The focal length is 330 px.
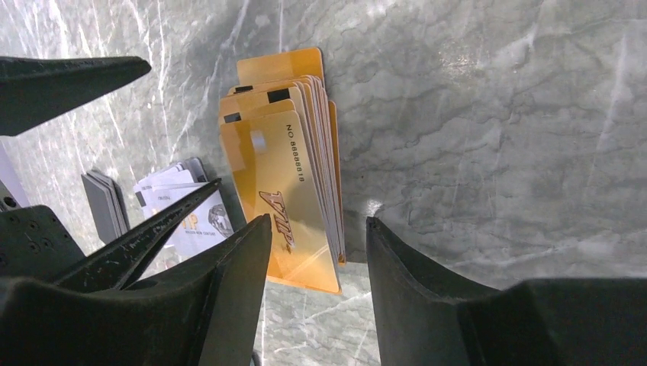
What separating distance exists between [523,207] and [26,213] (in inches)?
8.35

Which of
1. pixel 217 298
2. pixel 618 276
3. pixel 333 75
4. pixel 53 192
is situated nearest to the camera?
pixel 217 298

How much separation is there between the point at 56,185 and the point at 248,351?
0.51 meters

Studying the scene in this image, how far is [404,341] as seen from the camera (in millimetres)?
71

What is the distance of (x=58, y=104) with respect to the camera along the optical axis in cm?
15.4

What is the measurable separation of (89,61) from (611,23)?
18.6 cm

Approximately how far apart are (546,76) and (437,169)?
45mm

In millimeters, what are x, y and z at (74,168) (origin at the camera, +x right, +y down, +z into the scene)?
(-303, -16, 389)

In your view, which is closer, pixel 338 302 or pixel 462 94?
pixel 462 94

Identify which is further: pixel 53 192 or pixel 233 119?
pixel 53 192

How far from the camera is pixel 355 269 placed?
0.17m

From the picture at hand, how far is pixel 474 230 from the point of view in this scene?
0.12 metres

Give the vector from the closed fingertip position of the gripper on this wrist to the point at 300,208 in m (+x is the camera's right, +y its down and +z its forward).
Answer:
(-0.007, -0.006, 0.001)

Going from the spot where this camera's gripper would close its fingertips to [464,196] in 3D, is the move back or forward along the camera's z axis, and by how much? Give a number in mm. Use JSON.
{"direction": "back", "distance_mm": 26}

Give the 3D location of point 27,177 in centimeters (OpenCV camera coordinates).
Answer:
(-51.0, -0.7, 55.3)

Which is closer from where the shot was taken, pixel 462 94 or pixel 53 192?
pixel 462 94

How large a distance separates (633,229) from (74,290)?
18.6 cm

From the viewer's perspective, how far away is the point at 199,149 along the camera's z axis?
0.22 m

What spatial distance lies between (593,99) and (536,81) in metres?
0.01

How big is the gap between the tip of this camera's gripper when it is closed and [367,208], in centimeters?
2.4

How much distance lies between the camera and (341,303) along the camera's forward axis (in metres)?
0.18

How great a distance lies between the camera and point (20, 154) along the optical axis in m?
0.53

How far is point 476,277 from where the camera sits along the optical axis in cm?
13.1

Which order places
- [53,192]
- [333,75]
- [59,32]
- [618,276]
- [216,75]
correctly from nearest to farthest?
[618,276] < [333,75] < [216,75] < [59,32] < [53,192]

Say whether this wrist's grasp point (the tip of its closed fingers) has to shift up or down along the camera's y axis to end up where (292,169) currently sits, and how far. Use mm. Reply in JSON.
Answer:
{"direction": "up", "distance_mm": 24}

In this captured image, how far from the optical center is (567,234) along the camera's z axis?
0.351ft

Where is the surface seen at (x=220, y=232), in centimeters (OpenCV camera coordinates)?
(-6.9, 3.2, 20.8)
